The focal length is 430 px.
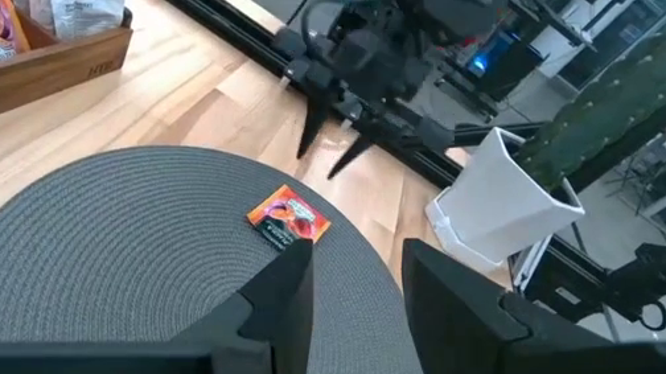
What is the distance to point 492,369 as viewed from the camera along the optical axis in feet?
0.20

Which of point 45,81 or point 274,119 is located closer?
point 45,81

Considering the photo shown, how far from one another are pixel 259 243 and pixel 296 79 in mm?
296

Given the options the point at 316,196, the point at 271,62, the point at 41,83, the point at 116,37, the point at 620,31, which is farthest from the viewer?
the point at 620,31

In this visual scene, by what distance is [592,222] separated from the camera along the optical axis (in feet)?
11.82

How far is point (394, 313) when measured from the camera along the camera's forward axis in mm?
427

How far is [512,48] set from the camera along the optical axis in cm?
371.4

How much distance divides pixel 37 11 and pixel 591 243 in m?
3.70

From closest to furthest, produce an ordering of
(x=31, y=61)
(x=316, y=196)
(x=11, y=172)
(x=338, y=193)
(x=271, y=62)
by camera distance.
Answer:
(x=11, y=172) → (x=31, y=61) → (x=316, y=196) → (x=338, y=193) → (x=271, y=62)

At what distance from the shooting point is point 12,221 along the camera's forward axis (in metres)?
0.28

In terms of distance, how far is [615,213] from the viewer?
4091 mm

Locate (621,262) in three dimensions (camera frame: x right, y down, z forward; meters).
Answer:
(2.242, 0.586, 3.364)

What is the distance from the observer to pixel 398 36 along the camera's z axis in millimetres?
349

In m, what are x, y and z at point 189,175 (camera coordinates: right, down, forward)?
(-0.135, -0.011, 0.397)

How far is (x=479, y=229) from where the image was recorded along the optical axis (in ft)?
1.74

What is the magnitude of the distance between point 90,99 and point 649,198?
525.8cm

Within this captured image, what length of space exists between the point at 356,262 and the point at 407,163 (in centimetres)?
25.5

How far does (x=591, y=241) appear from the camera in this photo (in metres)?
3.29

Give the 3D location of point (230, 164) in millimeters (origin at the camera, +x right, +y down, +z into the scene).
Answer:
(-106, -23, 437)

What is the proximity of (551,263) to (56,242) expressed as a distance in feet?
2.22

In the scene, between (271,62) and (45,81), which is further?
(271,62)

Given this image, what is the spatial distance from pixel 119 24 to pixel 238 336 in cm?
43.8

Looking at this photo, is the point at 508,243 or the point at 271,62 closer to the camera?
the point at 508,243
